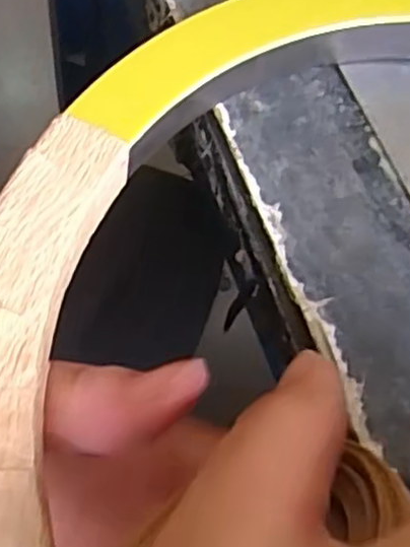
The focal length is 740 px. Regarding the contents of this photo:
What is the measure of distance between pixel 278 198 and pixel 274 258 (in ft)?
0.05

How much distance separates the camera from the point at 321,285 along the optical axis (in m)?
0.17

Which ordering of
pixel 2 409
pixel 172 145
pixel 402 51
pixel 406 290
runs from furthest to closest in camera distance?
pixel 172 145 → pixel 402 51 → pixel 406 290 → pixel 2 409

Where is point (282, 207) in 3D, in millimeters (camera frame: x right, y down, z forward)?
(19, -17, 182)

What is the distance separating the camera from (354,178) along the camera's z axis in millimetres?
189

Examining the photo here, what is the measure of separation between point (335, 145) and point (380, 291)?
0.04 metres

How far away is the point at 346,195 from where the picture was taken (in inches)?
7.35

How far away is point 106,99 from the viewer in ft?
0.61

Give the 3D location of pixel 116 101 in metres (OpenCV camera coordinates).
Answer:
(-0.024, -0.046, 0.192)

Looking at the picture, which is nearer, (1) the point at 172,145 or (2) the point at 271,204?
(2) the point at 271,204

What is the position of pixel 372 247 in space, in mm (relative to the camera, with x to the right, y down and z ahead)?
(41, -7, 180)

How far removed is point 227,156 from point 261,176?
1.0 centimetres

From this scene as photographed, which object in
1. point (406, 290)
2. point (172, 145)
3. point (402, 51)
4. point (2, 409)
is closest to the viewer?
point (2, 409)

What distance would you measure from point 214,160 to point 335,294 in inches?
1.84

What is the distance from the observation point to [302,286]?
0.17 m

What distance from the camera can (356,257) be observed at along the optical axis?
0.586 feet

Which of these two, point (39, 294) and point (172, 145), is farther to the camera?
point (172, 145)

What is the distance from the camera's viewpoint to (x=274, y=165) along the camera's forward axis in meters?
0.19

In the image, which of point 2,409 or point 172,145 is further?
point 172,145

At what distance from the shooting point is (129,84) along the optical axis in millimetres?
190

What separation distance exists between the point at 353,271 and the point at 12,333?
0.08 m

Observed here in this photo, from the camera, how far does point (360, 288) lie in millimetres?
176

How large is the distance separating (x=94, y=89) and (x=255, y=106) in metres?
0.04
